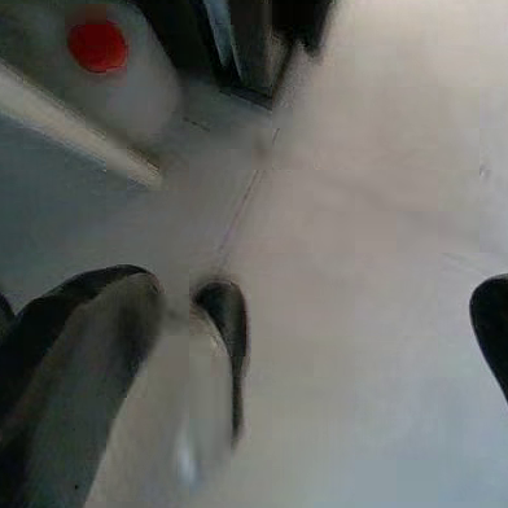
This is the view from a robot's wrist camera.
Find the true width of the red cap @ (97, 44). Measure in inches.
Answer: 1.6
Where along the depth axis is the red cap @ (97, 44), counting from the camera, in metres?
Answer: 0.388
